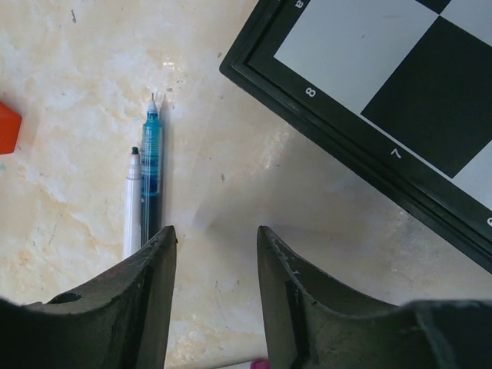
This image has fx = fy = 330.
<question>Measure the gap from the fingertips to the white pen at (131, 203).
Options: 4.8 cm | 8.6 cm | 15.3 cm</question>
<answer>4.8 cm</answer>
